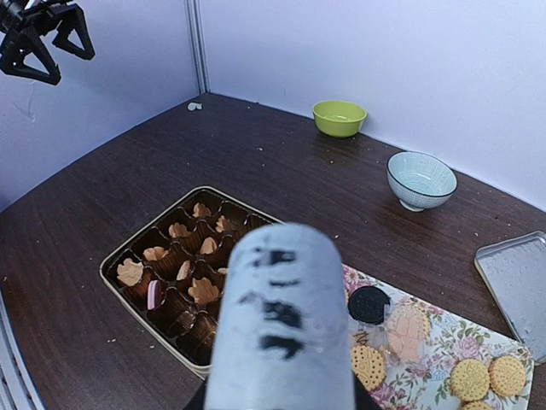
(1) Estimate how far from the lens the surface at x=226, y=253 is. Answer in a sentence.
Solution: Measured from the camera, the surface at x=226, y=253 is 31.3 centimetres away.
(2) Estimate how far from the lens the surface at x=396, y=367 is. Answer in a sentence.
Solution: Measured from the camera, the surface at x=396, y=367 is 23.5 centimetres away.
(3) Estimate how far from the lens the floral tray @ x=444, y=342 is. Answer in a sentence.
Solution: Measured from the camera, the floral tray @ x=444, y=342 is 25.2 centimetres away.
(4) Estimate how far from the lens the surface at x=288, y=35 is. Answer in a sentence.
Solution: Measured from the camera, the surface at x=288, y=35 is 59.1 centimetres away.
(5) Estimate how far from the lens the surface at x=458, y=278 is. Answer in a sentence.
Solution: Measured from the camera, the surface at x=458, y=278 is 31.7 centimetres away.
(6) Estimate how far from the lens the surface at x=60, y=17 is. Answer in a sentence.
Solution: Measured from the camera, the surface at x=60, y=17 is 25.3 centimetres away.
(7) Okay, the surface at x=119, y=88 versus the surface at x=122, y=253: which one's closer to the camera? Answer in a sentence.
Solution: Comparing the surface at x=119, y=88 and the surface at x=122, y=253, the smaller distance from the camera belongs to the surface at x=122, y=253.
